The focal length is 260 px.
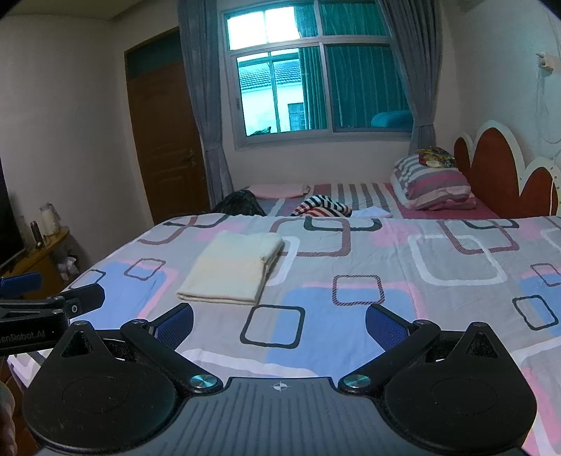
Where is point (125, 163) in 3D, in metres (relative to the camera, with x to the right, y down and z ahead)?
(-1.697, -0.862, 2.403)

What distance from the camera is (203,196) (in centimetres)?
248.0

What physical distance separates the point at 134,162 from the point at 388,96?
8.675 ft

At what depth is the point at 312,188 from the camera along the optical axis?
7.168 ft

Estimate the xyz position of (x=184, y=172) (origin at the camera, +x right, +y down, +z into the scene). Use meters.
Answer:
(-0.950, -0.702, 2.408)

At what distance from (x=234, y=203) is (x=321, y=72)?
1.553m

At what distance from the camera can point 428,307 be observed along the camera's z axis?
1.473 feet

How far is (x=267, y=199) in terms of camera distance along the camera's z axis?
204.9 centimetres

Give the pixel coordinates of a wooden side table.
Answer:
(42, 253)

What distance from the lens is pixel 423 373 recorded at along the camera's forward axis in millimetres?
55

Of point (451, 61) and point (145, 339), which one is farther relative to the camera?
point (451, 61)

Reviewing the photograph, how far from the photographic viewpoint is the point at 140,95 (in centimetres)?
213.4

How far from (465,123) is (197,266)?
2318 millimetres

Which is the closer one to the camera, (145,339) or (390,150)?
(145,339)

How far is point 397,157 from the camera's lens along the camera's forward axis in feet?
6.769

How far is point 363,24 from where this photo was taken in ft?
5.341

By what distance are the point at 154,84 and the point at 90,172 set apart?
1080 mm
